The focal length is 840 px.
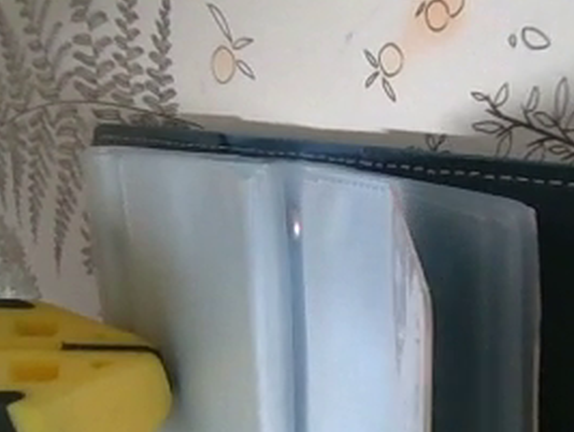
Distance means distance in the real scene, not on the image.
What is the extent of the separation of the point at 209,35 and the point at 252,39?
1.7 centimetres

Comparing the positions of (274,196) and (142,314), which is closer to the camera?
(274,196)

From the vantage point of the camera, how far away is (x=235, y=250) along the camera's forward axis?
173mm

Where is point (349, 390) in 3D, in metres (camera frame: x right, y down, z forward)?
(0.011, 0.031, 0.150)

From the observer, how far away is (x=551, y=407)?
118 millimetres

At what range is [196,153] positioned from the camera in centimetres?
18.8

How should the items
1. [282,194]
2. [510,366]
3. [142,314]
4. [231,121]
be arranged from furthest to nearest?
1. [142,314]
2. [231,121]
3. [282,194]
4. [510,366]

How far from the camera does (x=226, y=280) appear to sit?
178 mm

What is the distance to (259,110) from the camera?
17.9 centimetres

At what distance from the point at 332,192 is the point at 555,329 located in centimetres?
5.0

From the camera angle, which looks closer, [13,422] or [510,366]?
[510,366]

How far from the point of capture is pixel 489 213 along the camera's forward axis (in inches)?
4.57

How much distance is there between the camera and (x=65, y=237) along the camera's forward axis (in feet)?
0.868

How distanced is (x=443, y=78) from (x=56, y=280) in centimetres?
17.4

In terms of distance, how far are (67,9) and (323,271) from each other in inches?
5.20

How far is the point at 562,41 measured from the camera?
118 mm

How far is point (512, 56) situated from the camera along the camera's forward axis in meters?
0.125

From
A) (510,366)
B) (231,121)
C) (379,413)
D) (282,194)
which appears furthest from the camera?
(231,121)

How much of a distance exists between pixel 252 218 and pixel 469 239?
5.8 cm

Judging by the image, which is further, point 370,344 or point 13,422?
point 13,422

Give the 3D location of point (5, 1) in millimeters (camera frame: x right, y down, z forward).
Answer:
(-86, -66, 282)

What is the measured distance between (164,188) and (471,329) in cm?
9.8

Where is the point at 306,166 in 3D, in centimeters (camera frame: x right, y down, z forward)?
(0.4, -0.9, 15.9)
